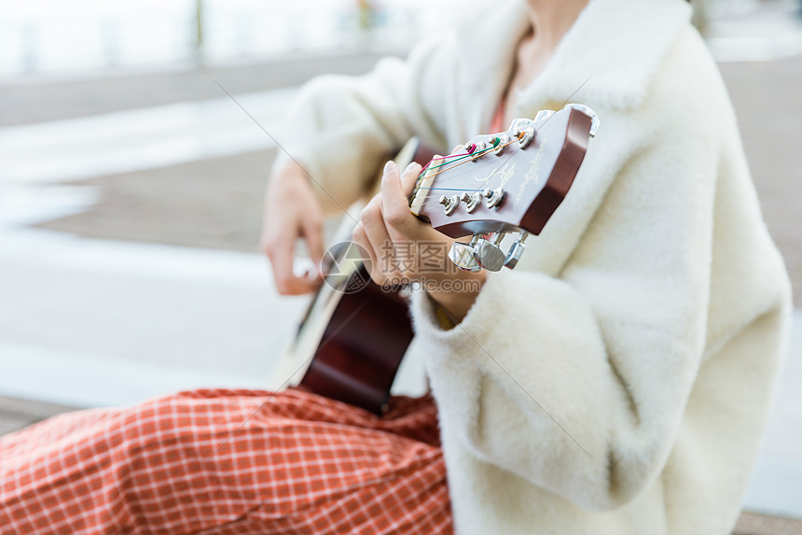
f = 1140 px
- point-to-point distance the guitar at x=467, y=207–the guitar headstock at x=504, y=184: 53 mm
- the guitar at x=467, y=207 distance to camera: 1058 mm
